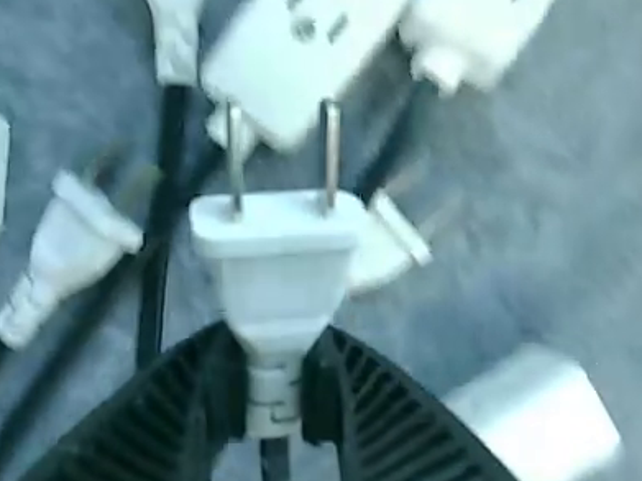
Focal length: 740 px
Q: distance camera the point at (204, 288)
Roughly is fine.
A: The distance from the camera to the point at (204, 288) is 18cm.
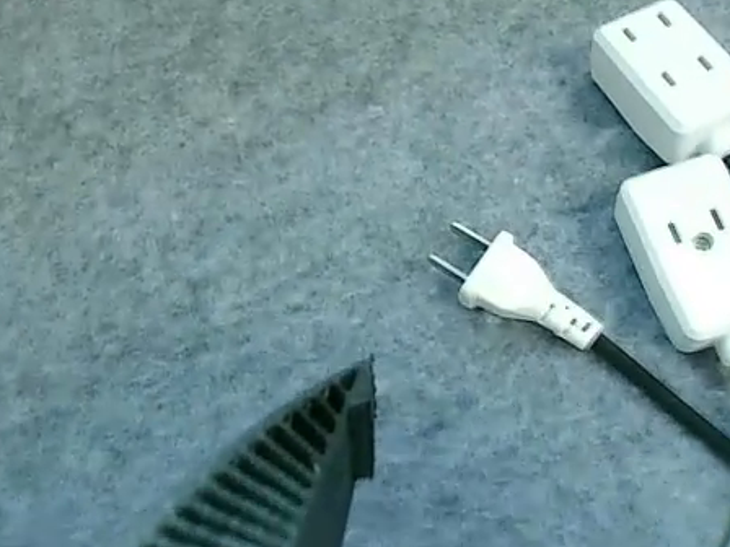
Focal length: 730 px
Q: distance camera the loose two-prong plug seen at (507, 280)
Roughly is fine.
A: The distance from the camera to the loose two-prong plug seen at (507, 280) is 21cm.
